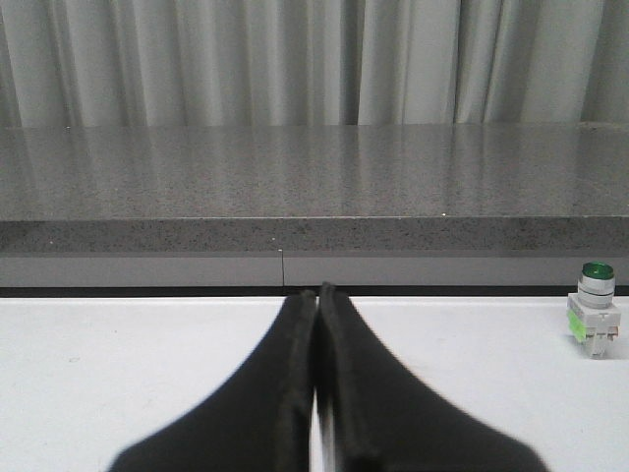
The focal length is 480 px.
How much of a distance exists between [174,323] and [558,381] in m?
0.365

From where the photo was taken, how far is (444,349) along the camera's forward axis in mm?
452

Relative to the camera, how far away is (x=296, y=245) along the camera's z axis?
0.529 metres

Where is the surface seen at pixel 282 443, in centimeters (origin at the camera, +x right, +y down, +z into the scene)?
(-0.4, 2.9, 6.1)

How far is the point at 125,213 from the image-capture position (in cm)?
54.6

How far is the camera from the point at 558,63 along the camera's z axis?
1.096 metres

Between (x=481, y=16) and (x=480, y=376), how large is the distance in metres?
0.841

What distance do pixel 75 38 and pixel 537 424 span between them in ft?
3.702

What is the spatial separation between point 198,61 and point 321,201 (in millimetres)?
664

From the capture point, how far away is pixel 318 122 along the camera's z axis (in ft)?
3.759

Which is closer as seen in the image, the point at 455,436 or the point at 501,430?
the point at 455,436

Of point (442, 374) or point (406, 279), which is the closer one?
point (442, 374)

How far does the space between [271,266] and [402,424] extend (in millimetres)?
487

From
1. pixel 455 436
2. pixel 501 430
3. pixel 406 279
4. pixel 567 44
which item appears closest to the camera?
pixel 455 436

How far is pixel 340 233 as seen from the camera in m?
0.522

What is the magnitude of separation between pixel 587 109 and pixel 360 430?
1263mm

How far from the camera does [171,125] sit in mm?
1153

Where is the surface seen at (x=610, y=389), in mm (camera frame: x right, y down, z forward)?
(239, 142, 392)

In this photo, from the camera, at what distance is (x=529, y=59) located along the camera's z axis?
1.107 m

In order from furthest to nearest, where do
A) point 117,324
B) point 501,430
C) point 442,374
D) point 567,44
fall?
point 567,44, point 117,324, point 442,374, point 501,430

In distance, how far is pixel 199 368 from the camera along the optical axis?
1.423 ft

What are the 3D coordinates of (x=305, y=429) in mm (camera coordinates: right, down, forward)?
(-2, 34, 76)

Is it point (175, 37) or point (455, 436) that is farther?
point (175, 37)
